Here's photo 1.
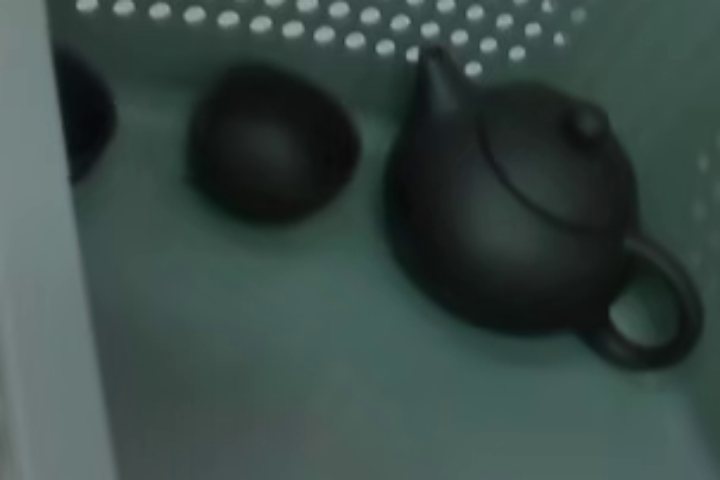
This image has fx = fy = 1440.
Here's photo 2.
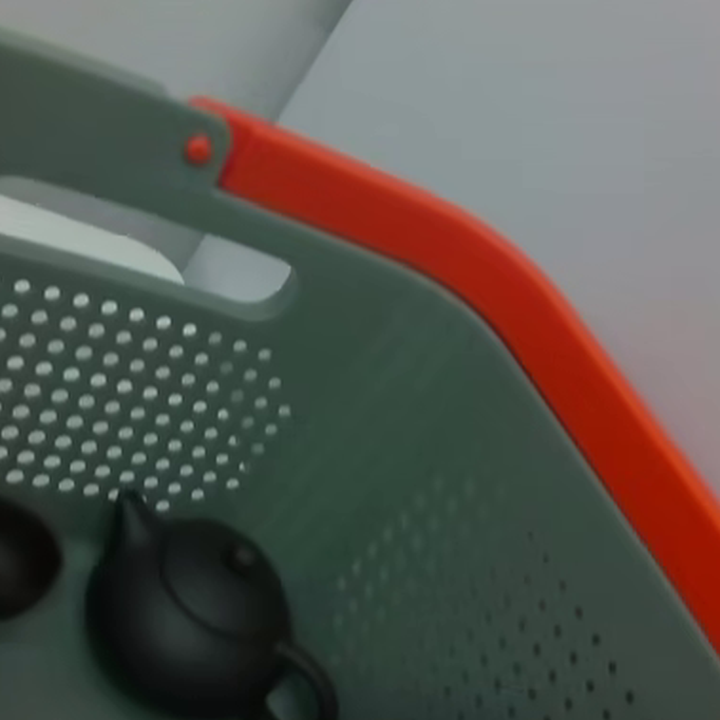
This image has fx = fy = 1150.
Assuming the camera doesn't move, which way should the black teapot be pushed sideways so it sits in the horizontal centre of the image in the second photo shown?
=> right
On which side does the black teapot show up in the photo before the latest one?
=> right
